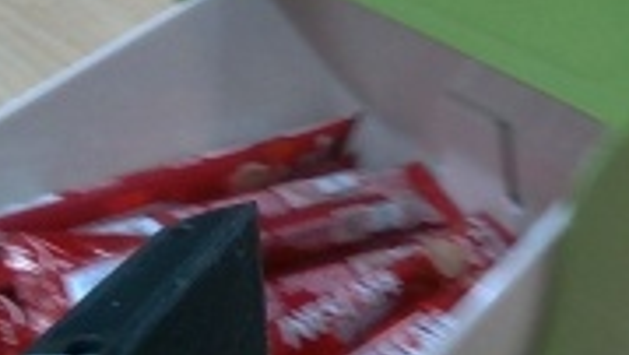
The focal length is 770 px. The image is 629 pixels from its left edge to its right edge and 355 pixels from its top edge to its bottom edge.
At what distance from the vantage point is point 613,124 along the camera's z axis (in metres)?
0.146

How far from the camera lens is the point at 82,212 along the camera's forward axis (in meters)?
0.220

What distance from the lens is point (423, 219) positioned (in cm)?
25.0

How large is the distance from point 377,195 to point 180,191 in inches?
2.44

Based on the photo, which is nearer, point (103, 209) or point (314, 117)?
point (103, 209)

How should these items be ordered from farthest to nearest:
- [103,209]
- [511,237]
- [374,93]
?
[374,93] > [511,237] > [103,209]

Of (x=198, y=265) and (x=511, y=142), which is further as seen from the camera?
(x=511, y=142)

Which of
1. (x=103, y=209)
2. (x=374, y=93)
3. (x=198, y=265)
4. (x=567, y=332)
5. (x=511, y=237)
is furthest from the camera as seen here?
(x=374, y=93)

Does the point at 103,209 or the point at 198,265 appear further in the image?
the point at 103,209

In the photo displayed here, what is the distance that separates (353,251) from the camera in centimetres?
23.3

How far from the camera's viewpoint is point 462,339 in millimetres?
140

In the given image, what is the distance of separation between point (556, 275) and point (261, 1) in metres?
0.133

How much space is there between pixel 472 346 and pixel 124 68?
0.130 m

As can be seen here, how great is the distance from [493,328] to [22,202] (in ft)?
0.436

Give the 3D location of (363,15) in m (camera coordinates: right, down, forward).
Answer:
(0.016, -0.048, 0.234)

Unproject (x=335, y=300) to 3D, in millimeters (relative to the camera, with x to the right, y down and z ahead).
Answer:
(6, 32, 202)

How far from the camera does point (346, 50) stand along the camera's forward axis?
0.257 m

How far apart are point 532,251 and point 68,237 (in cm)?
12.4

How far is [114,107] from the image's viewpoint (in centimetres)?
22.8

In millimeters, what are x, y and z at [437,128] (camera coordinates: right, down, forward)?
(41, -16, 254)

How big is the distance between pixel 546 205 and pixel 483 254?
0.101ft

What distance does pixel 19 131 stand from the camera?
0.214 metres

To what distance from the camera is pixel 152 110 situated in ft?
0.775
